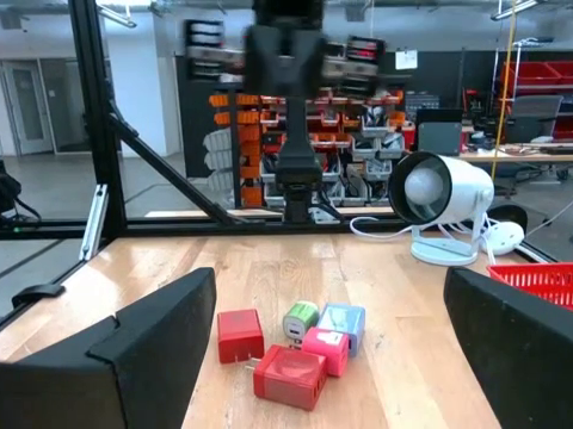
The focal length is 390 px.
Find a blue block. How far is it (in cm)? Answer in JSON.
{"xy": [342, 319], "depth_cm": 40.3}
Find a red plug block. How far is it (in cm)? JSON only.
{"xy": [240, 335], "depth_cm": 38.2}
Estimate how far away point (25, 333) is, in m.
0.436
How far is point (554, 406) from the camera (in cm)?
6.7
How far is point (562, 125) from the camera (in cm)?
322.1
